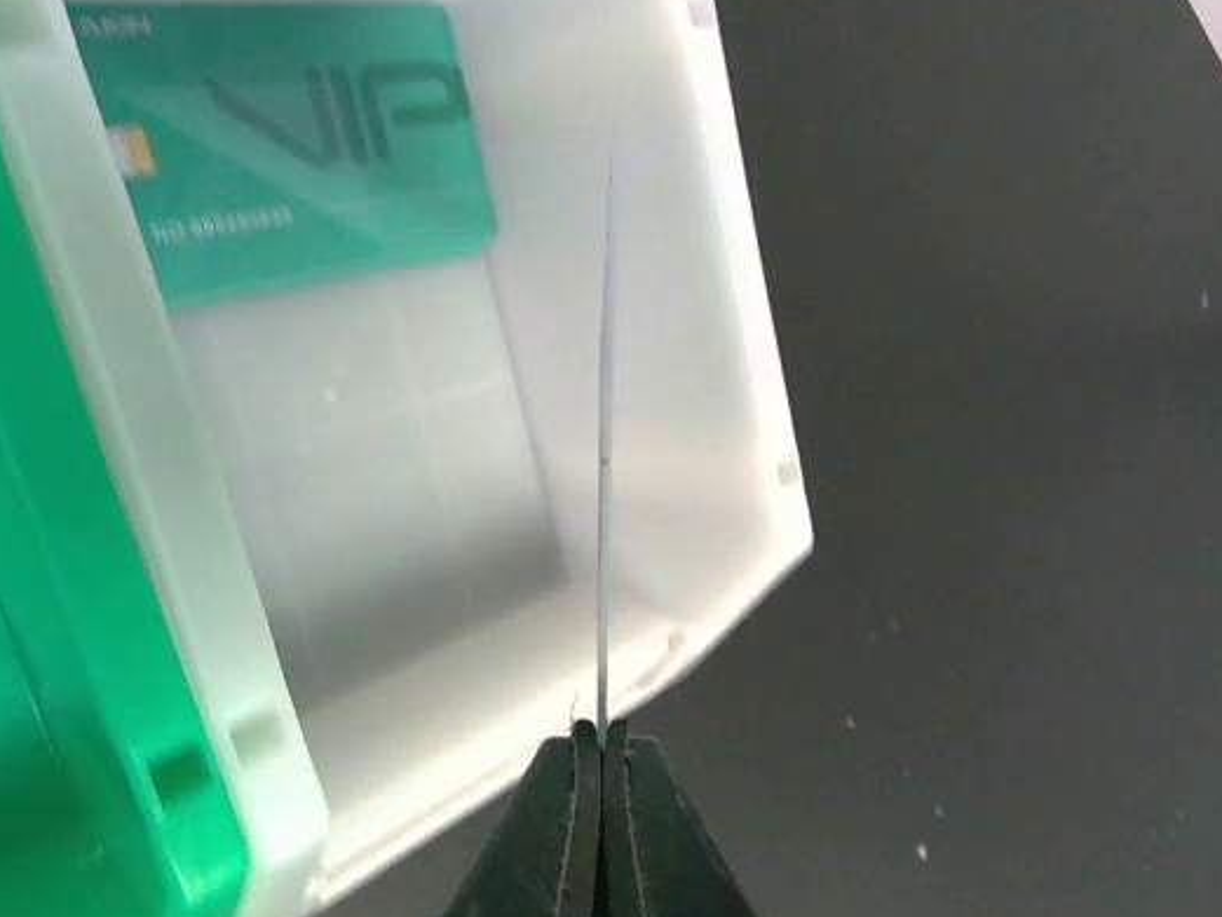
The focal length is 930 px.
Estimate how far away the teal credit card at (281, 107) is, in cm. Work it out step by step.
Real span ≈ 5.5 cm
Endpoints: (263, 6), (313, 283)
Span in pixels = sqrt((313 - 263)^2 + (283 - 6)^2) = 281 px
Depth = focal length * real span / span in pixels = 930 * 5.5 / 281 = 18.2 cm
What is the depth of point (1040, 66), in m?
0.41
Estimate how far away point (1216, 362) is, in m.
0.56
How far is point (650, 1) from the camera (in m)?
0.17
